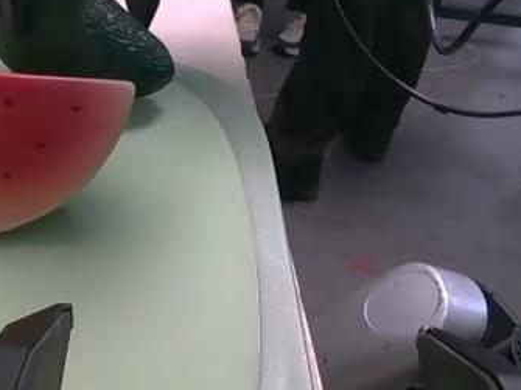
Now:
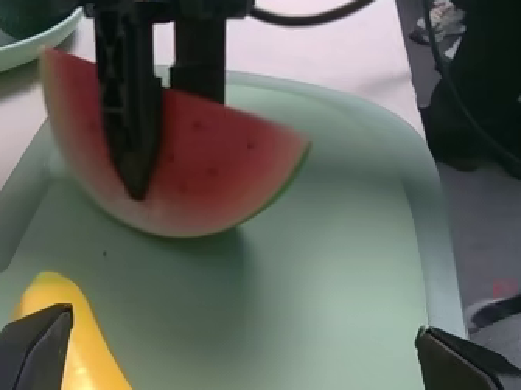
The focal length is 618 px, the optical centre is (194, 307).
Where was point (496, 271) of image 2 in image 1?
[349, 250]
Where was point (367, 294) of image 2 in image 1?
[198, 258]
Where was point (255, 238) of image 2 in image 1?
[82, 209]
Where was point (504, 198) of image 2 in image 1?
[352, 182]
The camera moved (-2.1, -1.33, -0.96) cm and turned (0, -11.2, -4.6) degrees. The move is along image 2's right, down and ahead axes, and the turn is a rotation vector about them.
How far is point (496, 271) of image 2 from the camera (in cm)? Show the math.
Match in image 1: (349, 250)
Lens distortion: small
Without the rotation = (349, 250) rotated by (0, 11.2, 4.6) degrees = (490, 264)
Disparity in y = 264 - 271 = -7 px, too small to triangulate
Depth ~ 130.0 cm
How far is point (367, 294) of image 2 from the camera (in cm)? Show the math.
Match in image 1: (198, 258)
Lens distortion: small
Without the rotation = (198, 258) rotated by (0, 11.2, 4.6) degrees = (324, 262)
Disparity in x = 324 - 367 = -43 px
Pixels from centre = 324 - 194 = 130 px
Depth = (focal length * move right - pixels from centre * move ahead) / disparity = (618 * (-2.1) - 130 * (-0.96)) / (-43) = (-1297.8 - (-124.8)) / (-43) = -1173 / (-43) = 27.3 cm
